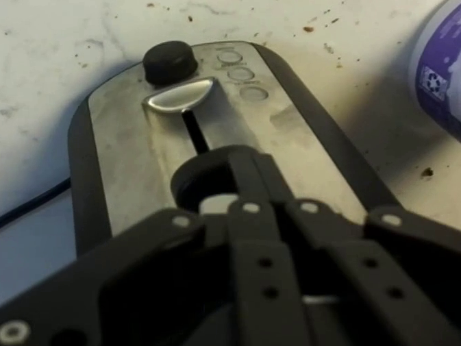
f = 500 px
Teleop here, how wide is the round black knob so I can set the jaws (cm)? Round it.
about 3 cm
